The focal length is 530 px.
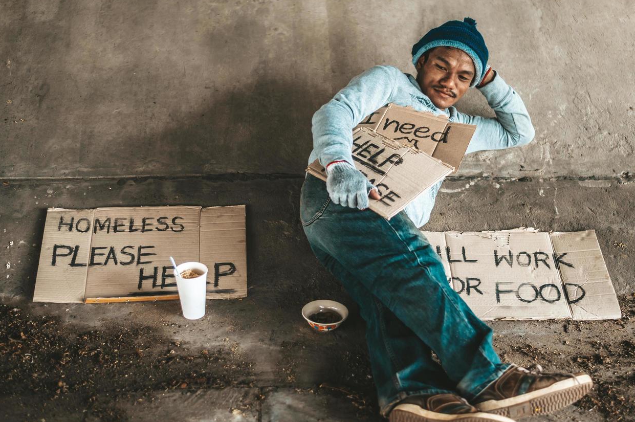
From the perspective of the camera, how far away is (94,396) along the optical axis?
67.7 inches

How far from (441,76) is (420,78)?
0.32 ft

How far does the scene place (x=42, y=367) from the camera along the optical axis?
1844 millimetres

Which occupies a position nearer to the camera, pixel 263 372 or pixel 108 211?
pixel 263 372

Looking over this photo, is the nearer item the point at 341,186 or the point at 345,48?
the point at 341,186

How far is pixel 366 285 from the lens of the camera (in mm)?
1787

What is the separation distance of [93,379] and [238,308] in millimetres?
560

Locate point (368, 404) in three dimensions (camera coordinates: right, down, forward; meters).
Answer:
(0.17, 0.63, 1.72)

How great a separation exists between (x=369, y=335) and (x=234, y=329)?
54 centimetres

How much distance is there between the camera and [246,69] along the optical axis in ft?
8.27

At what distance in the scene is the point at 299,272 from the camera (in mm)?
2254

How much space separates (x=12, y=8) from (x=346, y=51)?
1.60 meters

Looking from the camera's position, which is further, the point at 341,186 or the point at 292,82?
the point at 292,82

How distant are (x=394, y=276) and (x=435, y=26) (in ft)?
4.97

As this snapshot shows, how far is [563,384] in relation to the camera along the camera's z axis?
1465 mm

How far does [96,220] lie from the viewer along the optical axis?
229 cm

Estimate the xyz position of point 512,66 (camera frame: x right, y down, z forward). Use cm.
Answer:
(98, -72, 260)

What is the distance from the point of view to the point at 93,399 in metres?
1.71

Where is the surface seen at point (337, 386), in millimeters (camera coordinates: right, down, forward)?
(70, 594, 1795)

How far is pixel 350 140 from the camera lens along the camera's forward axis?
6.14ft

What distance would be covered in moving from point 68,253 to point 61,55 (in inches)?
38.1
